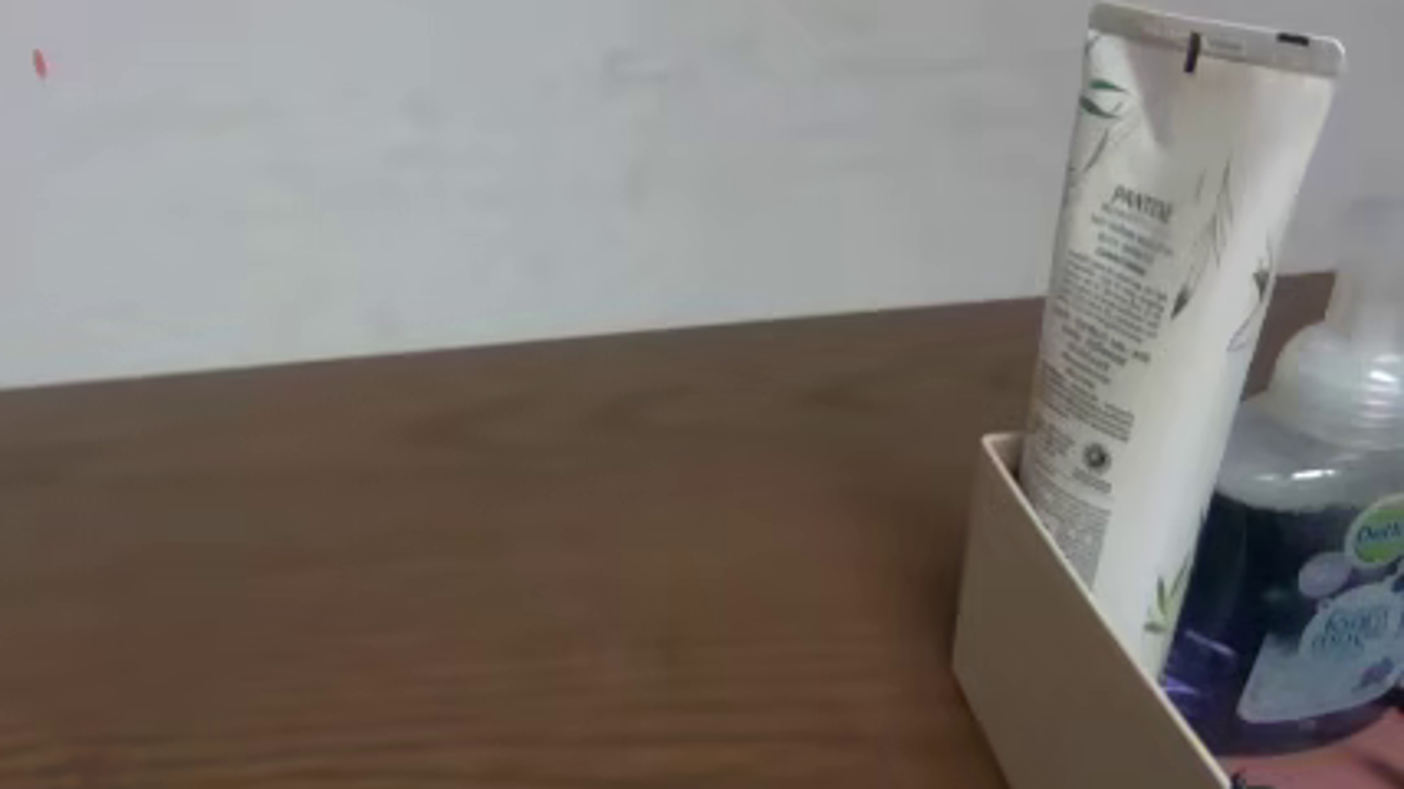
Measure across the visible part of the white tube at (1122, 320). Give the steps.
Actual span: about 5.0 cm
Edge pixels: (1051, 299), (1246, 357)
Span in the image = sqrt((1246 - 1051)^2 + (357 - 299)^2) = 203 px
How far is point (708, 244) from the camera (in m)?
0.605
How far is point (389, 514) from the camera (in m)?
0.466
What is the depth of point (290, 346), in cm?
60.0
